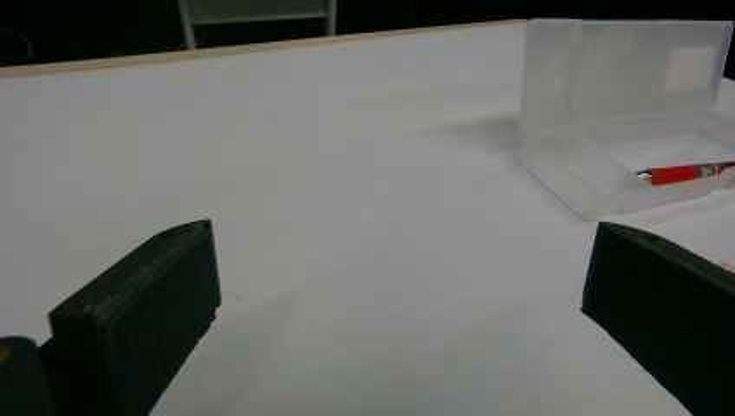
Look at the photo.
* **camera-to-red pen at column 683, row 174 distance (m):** 0.258
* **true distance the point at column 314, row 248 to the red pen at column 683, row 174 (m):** 0.258
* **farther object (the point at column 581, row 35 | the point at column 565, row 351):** point at column 581, row 35
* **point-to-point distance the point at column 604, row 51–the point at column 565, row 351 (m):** 0.219
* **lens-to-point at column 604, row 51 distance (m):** 0.265
